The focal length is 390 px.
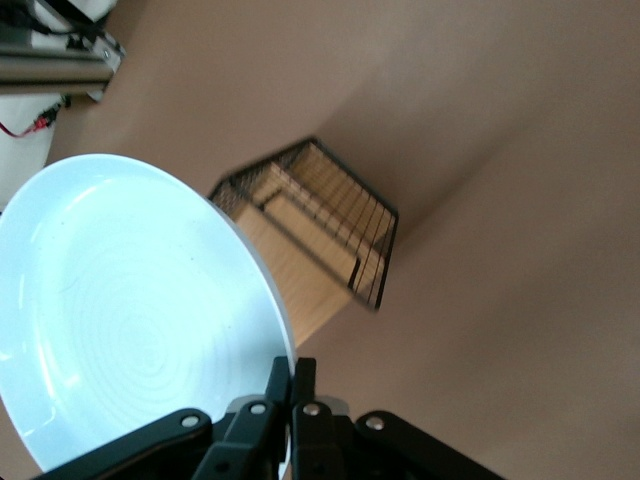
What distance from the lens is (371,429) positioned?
107 millimetres

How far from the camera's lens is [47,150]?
61.5 cm

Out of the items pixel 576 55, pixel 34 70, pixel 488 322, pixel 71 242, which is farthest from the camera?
pixel 488 322

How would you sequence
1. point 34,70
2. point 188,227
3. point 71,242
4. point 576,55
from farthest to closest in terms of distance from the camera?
point 34,70 → point 576,55 → point 71,242 → point 188,227

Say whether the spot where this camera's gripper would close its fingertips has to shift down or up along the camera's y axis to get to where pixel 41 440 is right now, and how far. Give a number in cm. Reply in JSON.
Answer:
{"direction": "down", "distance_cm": 4.2}

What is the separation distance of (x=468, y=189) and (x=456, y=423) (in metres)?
0.388

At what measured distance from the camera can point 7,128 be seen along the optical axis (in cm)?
57.8

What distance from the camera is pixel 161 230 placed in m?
0.175

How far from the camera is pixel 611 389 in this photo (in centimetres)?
53.8

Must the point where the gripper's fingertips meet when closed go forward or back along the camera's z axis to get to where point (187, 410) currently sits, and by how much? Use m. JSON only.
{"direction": "back", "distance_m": 0.048}

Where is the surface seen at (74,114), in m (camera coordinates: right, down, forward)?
(-0.375, -0.192, 0.579)

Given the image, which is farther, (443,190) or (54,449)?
(443,190)

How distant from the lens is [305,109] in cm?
49.7

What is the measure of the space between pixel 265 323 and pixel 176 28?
480 mm

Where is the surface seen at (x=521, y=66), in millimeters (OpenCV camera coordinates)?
(220, -193, 423)

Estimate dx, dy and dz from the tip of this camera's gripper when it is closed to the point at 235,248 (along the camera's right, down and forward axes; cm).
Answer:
(-2.6, -5.7, 0.1)

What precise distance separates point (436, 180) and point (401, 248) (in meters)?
0.104

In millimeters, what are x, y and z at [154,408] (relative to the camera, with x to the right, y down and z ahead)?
(-87, 86, 198)

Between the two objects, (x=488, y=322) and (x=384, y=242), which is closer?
(x=384, y=242)

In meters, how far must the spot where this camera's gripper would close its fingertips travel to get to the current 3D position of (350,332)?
0.457

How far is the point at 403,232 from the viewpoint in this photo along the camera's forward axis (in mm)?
528

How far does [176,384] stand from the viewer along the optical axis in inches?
7.60

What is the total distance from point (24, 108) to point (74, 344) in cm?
53.5

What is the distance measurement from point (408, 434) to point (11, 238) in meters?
0.197

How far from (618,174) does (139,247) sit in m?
0.505

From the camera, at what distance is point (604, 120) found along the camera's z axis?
1.390ft
